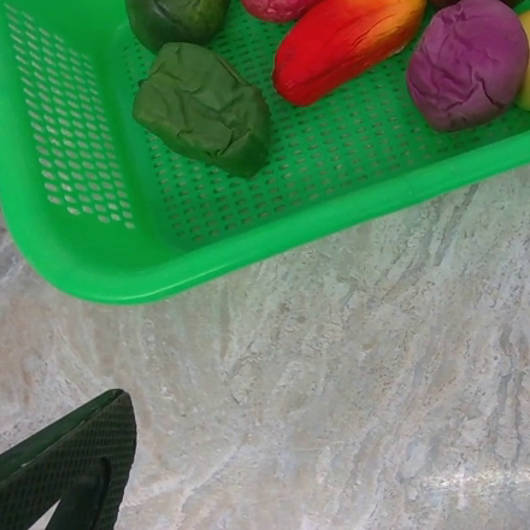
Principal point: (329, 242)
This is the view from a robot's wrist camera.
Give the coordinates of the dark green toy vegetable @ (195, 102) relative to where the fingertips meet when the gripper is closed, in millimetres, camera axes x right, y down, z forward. [-81, -117, 183]
